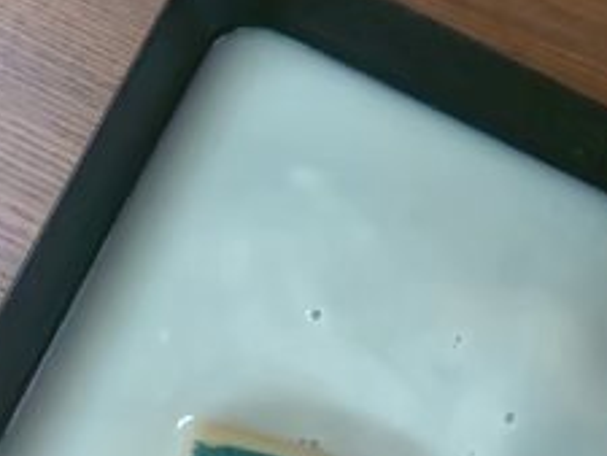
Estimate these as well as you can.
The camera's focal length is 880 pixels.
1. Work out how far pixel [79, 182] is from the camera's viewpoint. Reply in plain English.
In this image, the depth of pixel [79, 182] is roughly 9.1 in.
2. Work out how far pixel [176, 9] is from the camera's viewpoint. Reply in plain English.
In this image, the depth of pixel [176, 9] is roughly 9.4 in.
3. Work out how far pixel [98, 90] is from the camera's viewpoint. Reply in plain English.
In this image, the depth of pixel [98, 90] is roughly 10.7 in.
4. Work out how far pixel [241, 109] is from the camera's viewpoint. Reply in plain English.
In this image, the depth of pixel [241, 109] is roughly 10.6 in.
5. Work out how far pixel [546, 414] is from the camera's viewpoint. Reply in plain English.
In this image, the depth of pixel [546, 414] is roughly 10.2 in.
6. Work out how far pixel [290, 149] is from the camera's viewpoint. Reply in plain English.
In this image, the depth of pixel [290, 149] is roughly 10.6 in.
